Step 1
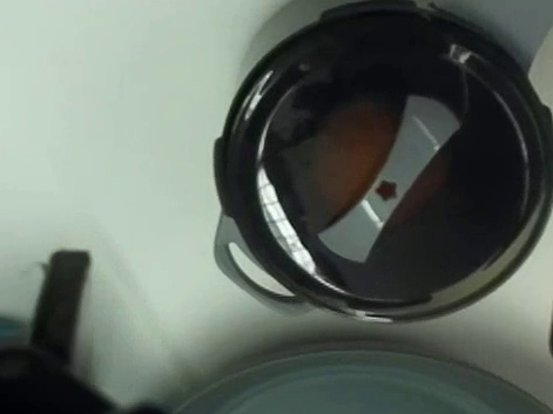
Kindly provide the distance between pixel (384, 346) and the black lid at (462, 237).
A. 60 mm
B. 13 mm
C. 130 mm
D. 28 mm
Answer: C
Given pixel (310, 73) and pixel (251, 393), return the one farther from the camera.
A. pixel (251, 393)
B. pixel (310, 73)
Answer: A
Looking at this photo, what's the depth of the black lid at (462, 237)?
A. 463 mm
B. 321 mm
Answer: B
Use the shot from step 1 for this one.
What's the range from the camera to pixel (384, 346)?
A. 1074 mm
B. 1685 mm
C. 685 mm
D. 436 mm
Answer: D
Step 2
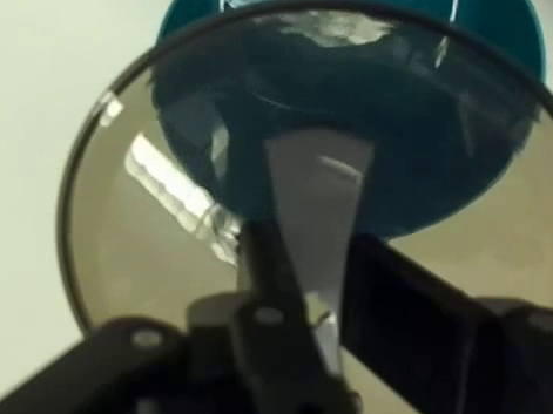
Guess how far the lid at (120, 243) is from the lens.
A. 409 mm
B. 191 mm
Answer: B
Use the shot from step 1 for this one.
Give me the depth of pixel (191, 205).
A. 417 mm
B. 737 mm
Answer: A
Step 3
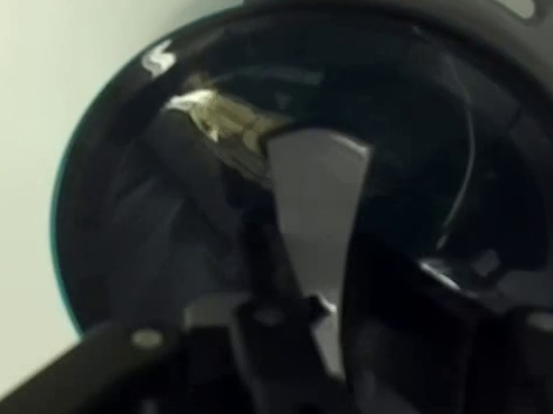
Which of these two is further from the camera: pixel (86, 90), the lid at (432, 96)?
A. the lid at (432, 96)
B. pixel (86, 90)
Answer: B
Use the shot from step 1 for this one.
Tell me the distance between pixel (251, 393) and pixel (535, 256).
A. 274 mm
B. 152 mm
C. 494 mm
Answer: B
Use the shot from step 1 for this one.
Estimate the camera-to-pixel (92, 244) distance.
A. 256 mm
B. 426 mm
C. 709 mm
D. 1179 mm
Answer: B
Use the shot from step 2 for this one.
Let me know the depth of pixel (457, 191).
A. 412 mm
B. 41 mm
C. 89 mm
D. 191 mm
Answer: D
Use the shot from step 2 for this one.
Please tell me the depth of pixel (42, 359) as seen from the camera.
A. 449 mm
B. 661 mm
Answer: A
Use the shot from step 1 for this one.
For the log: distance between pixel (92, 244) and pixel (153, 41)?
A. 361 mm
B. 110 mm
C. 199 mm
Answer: B
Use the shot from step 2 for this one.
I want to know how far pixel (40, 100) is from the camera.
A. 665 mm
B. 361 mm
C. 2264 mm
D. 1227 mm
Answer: B
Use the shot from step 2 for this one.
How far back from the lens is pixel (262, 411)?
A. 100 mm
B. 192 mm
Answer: A
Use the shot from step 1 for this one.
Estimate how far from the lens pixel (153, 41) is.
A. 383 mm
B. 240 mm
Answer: A
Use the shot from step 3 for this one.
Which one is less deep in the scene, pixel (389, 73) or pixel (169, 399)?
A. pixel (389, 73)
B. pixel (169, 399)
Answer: B
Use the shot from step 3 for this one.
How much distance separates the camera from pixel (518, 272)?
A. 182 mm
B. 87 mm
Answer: A
